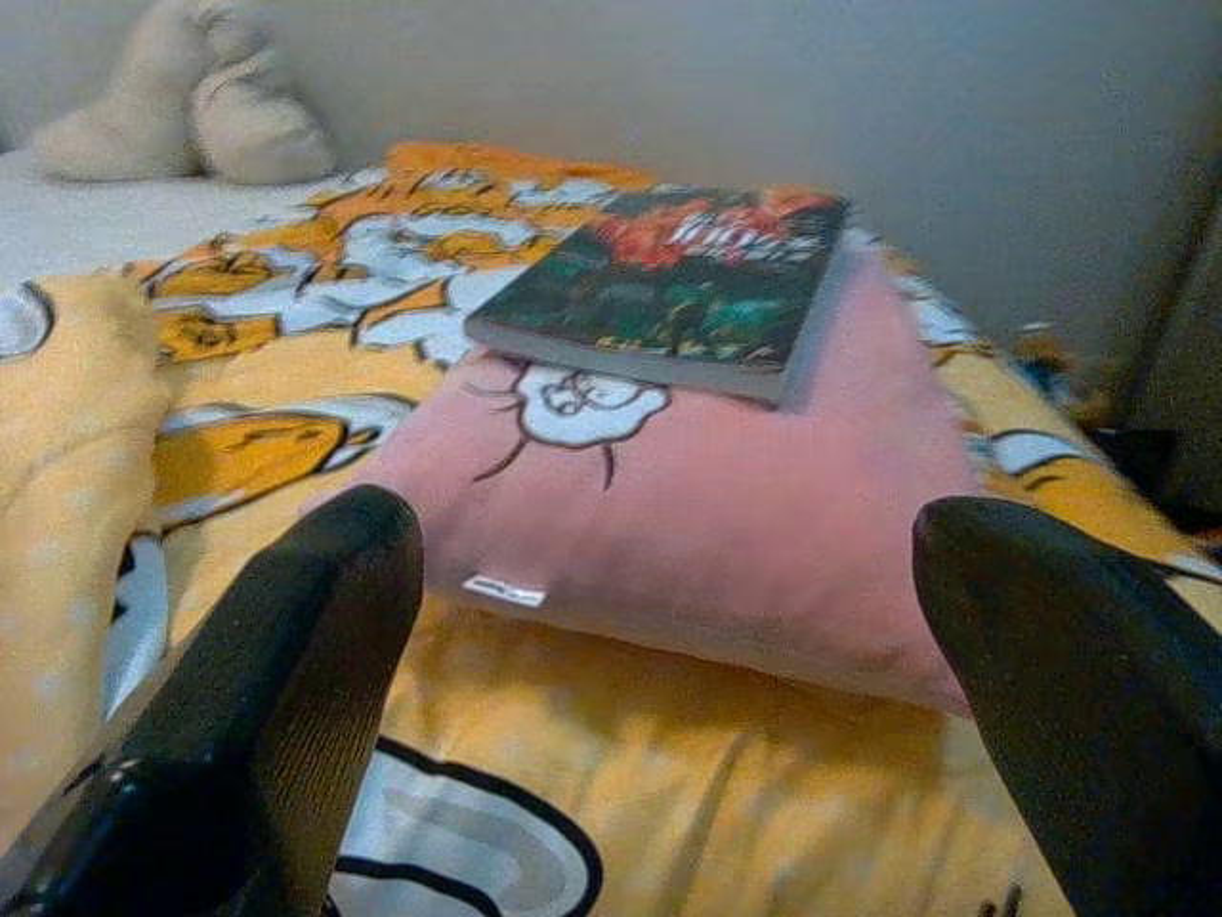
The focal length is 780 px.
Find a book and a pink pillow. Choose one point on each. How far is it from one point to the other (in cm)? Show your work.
Book: at (678, 276), depth ≈ 37.9 cm
Pink pillow: at (726, 507), depth ≈ 28.0 cm
Gap across the image ≈ 10.6 cm
Depth gap = 37.9 - 28.0 = 9.9 cm
Distance = sqrt(gap across the image^2 + depth gap^2) = sqrt(10.6^2 + 9.9^2) = 14.5 cm
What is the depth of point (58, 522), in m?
0.320
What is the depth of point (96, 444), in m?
0.355
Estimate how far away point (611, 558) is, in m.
0.276
